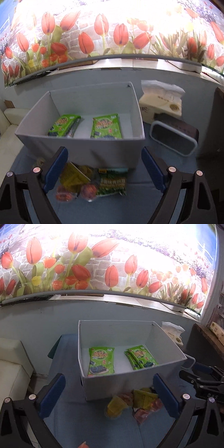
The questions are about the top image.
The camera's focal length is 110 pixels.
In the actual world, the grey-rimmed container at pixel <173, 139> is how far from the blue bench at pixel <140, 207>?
I get 17.6 cm.

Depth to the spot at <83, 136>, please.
Depth: 30.5 cm.

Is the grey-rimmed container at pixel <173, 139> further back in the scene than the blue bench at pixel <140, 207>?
Yes

